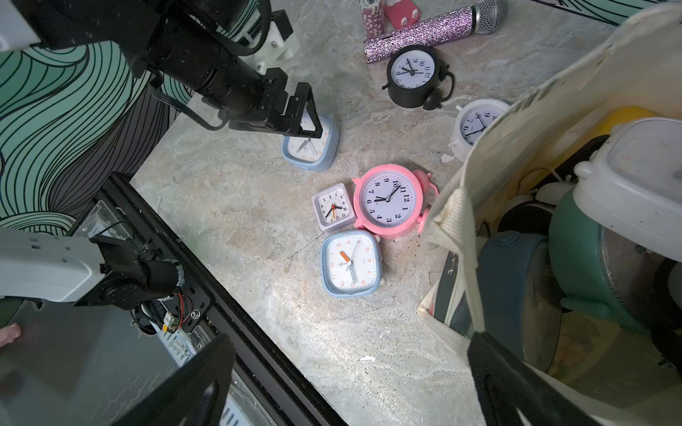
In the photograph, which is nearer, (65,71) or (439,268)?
(439,268)

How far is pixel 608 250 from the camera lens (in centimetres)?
18.9

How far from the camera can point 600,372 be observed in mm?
230

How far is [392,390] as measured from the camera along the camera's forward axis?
0.34 m

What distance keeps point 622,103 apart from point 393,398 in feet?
1.34

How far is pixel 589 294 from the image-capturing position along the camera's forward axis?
198 millimetres

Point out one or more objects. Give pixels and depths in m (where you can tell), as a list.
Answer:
- teal clock (583, 265): 0.197 m
- white clock (645, 192)
- dark blue clock (508, 281): 0.201 m

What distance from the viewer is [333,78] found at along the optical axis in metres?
0.48

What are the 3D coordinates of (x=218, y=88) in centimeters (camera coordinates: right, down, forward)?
(-14.1, -12.5, 26.1)

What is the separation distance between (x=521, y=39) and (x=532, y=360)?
47.2cm

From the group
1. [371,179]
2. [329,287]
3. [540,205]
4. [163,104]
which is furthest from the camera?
[163,104]

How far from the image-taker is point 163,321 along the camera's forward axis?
43.4 cm

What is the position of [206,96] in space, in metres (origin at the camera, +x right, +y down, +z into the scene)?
(-0.158, -0.119, 0.268)

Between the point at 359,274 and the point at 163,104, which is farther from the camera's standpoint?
the point at 163,104

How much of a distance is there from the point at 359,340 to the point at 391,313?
0.206 feet

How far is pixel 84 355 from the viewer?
0.46m

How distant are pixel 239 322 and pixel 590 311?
1.481ft

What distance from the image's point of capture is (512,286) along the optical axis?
198 millimetres
